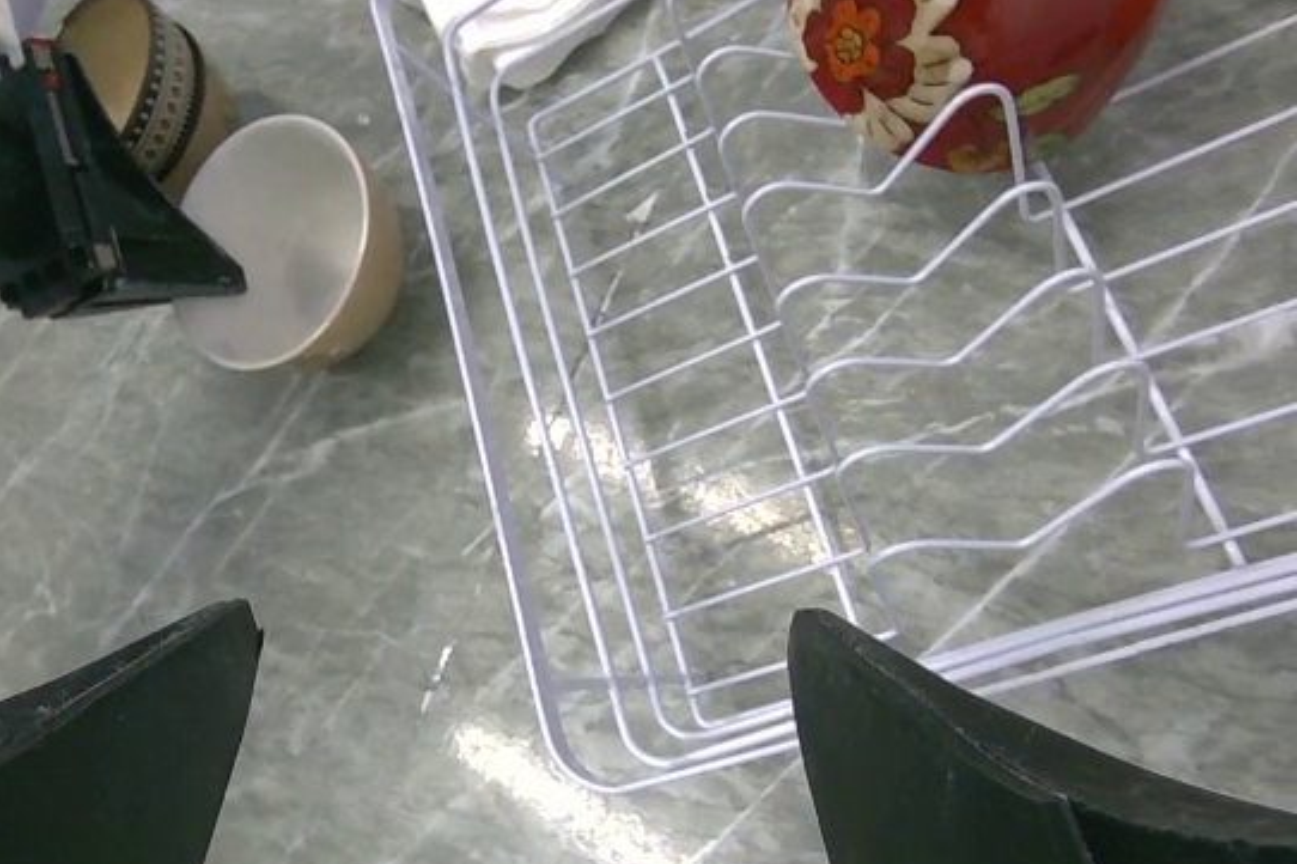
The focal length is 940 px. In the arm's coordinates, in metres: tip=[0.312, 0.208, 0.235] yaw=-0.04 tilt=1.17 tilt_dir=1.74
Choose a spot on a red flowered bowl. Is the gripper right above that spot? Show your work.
Red flowered bowl: pixel (900, 27)
Spot straight below the gripper: (809, 695)
Gap right in the image ~ 0.060 m
Gap up in the image ~ 0.184 m
Image right, in the arm's axes = (cos(yaw), sin(yaw)) = (cos(-0.04), sin(-0.04)) = (0.999, -0.040)
Image up, in the arm's axes = (-sin(yaw), cos(yaw)) = (0.040, 0.999)
Move = gap right * image right + gap up * image up = 0.060 * (0.999, -0.040) + 0.184 * (0.040, 0.999) = (0.067, 0.181) m
Goal = tip + move = (0.312, 0.208) + (0.067, 0.181) = (0.379, 0.389) m
Length of the move = sqrt(0.067**2 + 0.181**2) = 0.193 m
Lined up (within 0.02 m)? 0.193 >= 0.02, so no
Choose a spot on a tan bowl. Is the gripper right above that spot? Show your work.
Tan bowl: pixel (166, 99)
Spot straight below the gripper: (809, 695)
Gap right in the image ~ -0.263 m
Gap up in the image ~ 0.279 m
Image right, in the arm's axes = (cos(yaw), sin(yaw)) = (cos(-0.04), sin(-0.04)) = (0.999, -0.040)
Image up, in the arm's axes = (-sin(yaw), cos(yaw)) = (0.040, 0.999)
Move = gap right * image right + gap up * image up = -0.263 * (0.999, -0.040) + 0.279 * (0.040, 0.999) = (-0.252, 0.289) m
Goal = tip + move = (0.312, 0.208) + (-0.252, 0.289) = (0.060, 0.497) m
Length of the move = sqrt((-0.252)**2 + 0.289**2) = 0.383 m
Lined up (within 0.02 m)? 0.383 >= 0.02, so no
